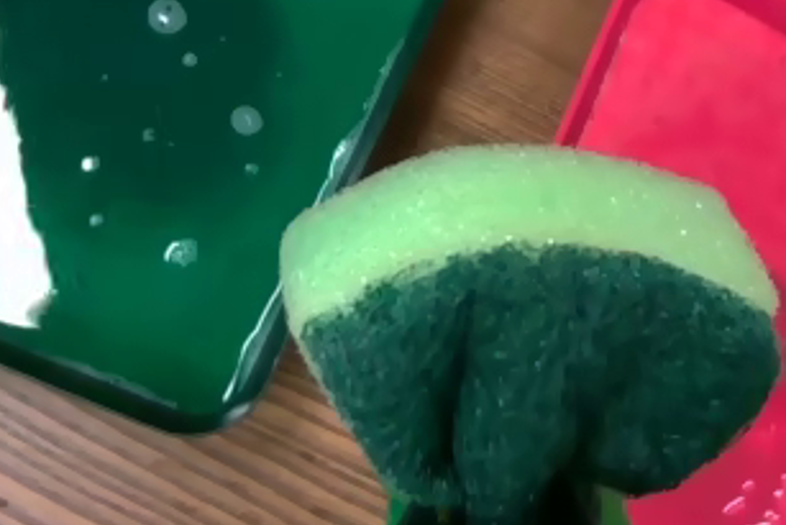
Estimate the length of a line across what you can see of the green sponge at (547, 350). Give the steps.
Actual span ~ 4.5 cm
Opposite edges: (374, 462), (738, 227)
Span in pixels = sqrt((738 - 374)**2 + (462 - 227)**2) = 433 px
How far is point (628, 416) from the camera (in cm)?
8.7
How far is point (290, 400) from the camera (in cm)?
32.3
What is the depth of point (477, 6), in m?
0.383
